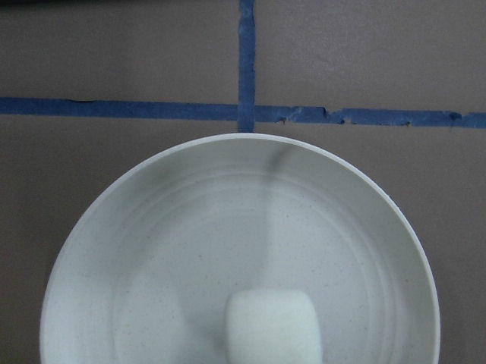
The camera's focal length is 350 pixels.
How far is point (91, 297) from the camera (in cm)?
19.0
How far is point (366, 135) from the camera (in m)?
0.21
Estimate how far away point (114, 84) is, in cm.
20.8
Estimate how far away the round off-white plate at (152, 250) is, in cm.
18.4
